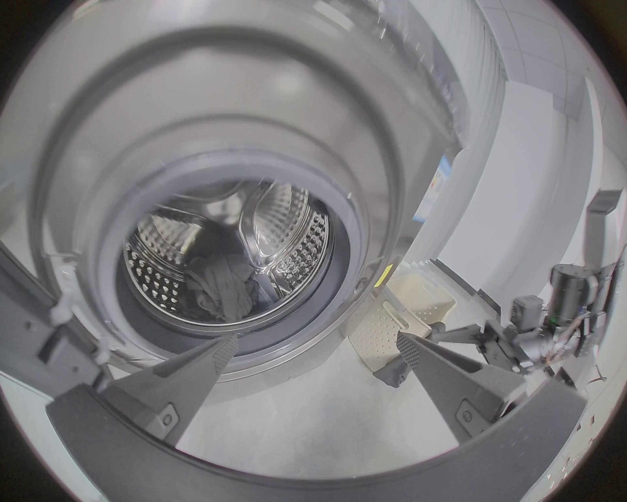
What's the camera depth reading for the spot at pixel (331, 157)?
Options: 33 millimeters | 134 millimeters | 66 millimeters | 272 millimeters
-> 134 millimeters
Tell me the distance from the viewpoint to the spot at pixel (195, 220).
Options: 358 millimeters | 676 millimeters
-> 358 millimeters
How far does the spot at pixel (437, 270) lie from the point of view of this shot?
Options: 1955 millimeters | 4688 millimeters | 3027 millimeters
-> 1955 millimeters
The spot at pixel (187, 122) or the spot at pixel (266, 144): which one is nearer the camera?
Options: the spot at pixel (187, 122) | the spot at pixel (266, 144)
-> the spot at pixel (187, 122)
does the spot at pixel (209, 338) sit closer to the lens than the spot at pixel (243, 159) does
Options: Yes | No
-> No
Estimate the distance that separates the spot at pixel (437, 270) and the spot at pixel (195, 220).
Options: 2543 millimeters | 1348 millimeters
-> 2543 millimeters
